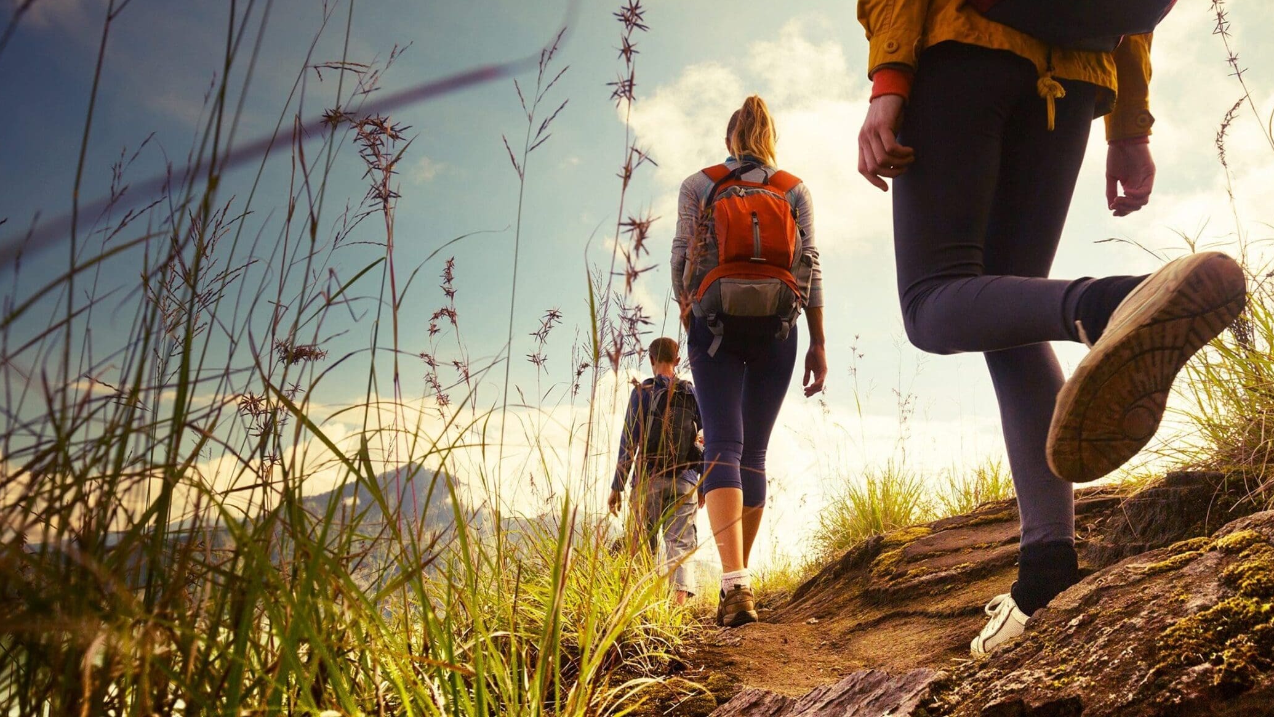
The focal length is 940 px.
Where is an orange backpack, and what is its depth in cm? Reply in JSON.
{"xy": [750, 257], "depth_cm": 243.1}
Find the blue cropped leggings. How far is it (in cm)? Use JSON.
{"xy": [993, 247], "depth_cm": 155.1}
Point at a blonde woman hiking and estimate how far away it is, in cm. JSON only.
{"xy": [746, 328], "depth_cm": 243.7}
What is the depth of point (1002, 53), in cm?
143.5
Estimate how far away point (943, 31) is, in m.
1.445
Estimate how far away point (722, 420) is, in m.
2.378
